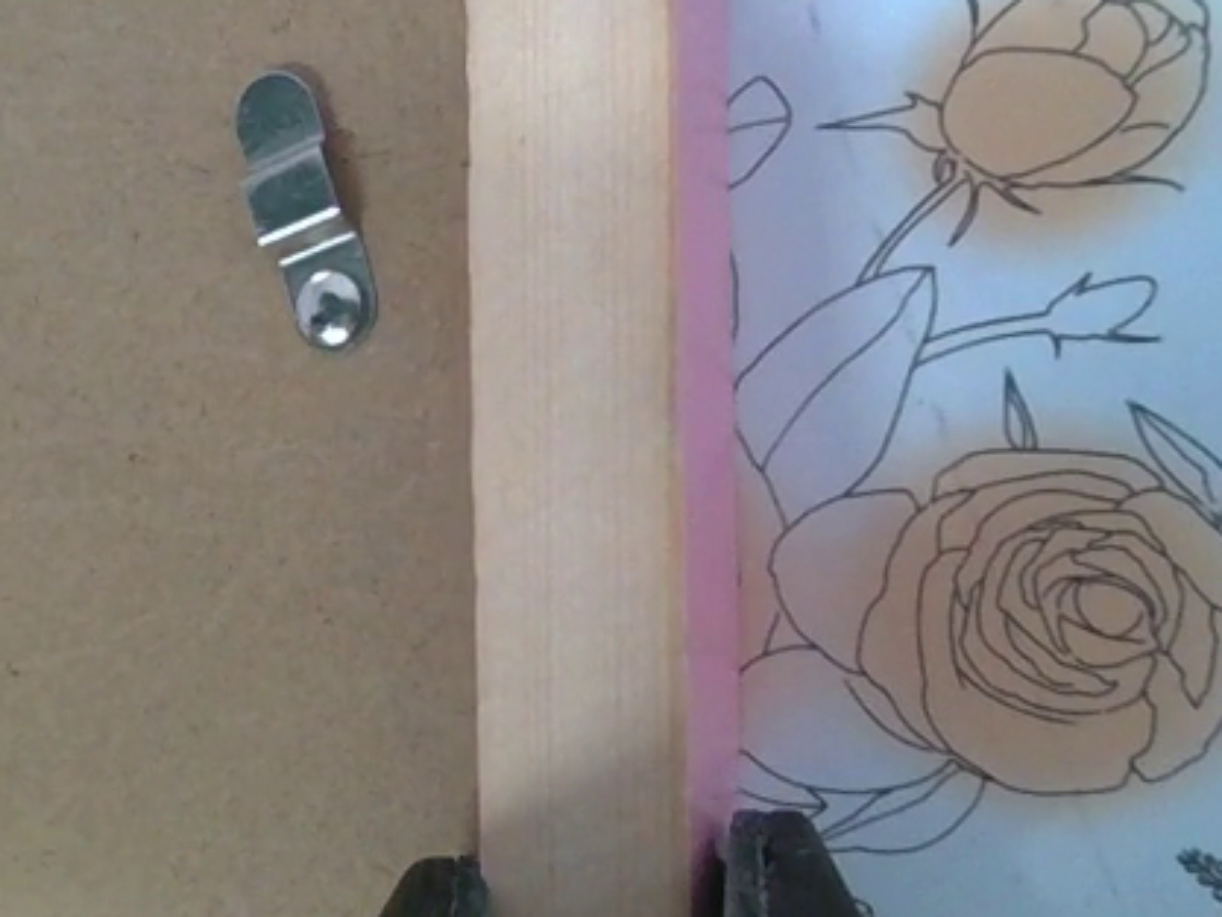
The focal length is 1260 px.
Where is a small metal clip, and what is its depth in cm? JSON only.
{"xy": [297, 215], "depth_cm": 10.7}
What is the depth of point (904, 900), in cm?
9.7
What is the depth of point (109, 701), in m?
0.115
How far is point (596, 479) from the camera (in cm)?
8.6
